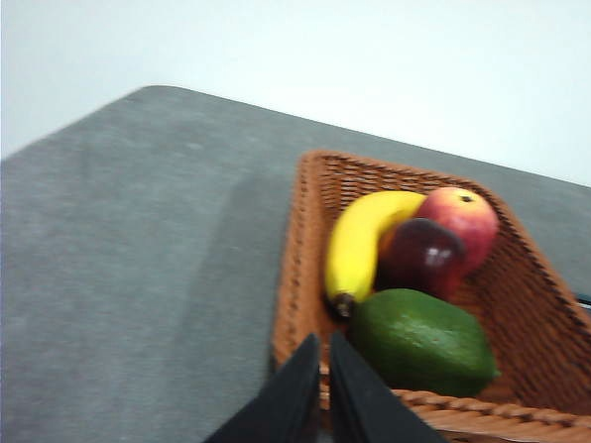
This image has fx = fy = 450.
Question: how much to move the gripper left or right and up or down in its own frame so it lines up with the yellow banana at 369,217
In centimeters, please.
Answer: Right: 3.4 centimeters, down: 3.9 centimeters

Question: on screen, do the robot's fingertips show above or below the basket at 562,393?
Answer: Above

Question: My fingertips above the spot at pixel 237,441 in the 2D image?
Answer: Yes

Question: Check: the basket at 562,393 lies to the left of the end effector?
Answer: No

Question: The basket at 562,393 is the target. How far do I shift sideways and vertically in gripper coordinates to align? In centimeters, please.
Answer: Right: 13.8 centimeters, down: 10.7 centimeters

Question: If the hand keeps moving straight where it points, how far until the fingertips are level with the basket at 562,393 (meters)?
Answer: 0.111 meters

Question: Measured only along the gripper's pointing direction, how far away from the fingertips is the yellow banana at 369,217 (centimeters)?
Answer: 23.5 centimeters

